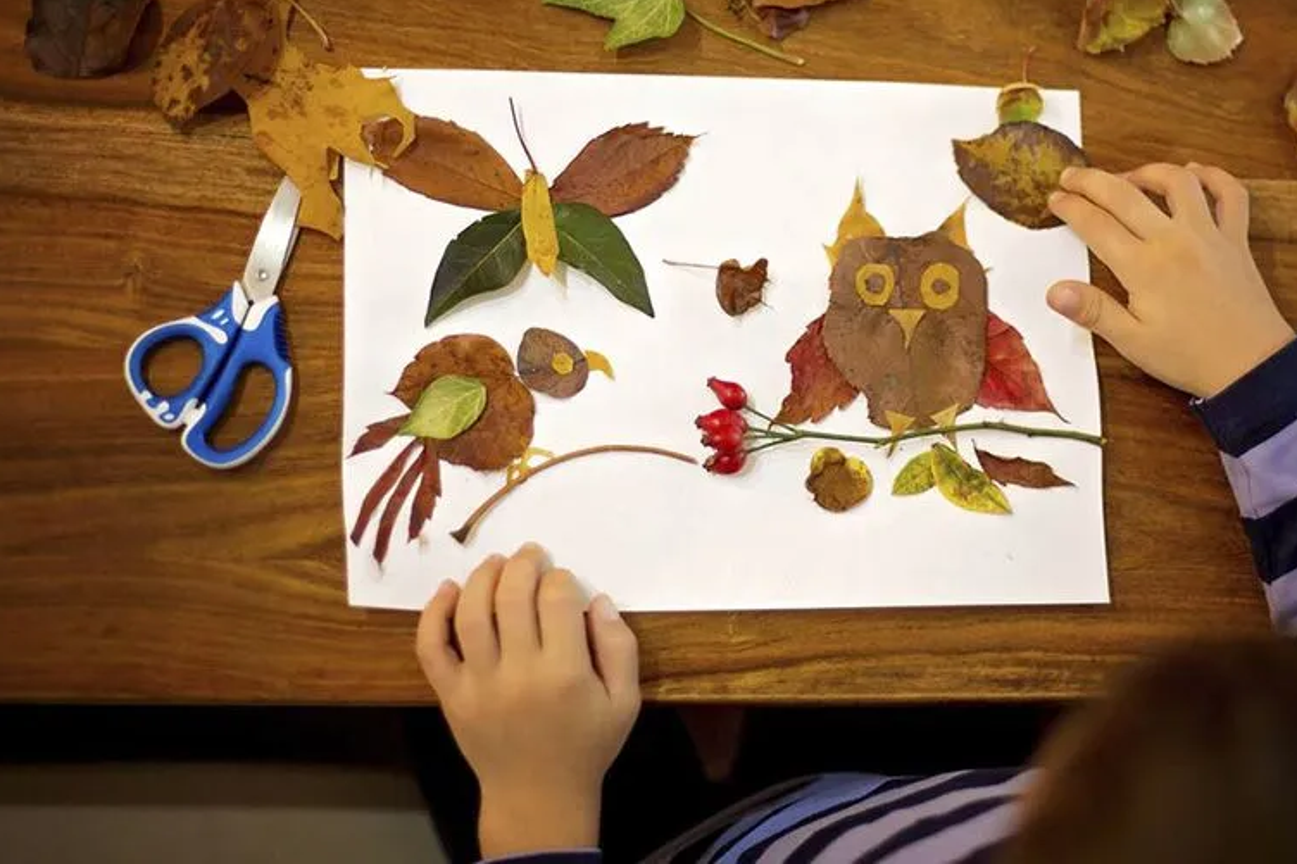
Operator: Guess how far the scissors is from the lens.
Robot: 30.4 inches
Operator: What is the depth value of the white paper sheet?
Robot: 31.5 inches
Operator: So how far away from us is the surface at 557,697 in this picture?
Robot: 30.2 inches
